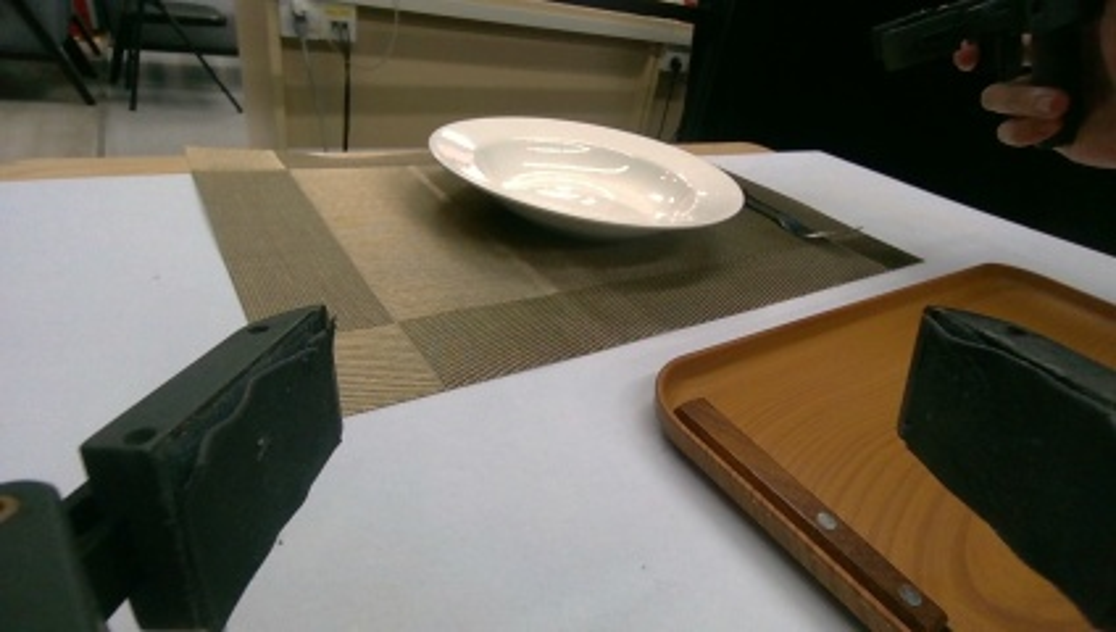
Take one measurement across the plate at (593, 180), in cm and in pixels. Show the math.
Physical size ~ 20.1 cm
Opposite edges: (429, 140), (731, 216)
Apparent size = sqrt((731 - 429)**2 + (216 - 140)**2) = 311 px
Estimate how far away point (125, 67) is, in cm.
288.8
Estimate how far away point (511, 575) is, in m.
0.159
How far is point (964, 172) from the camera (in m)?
1.056
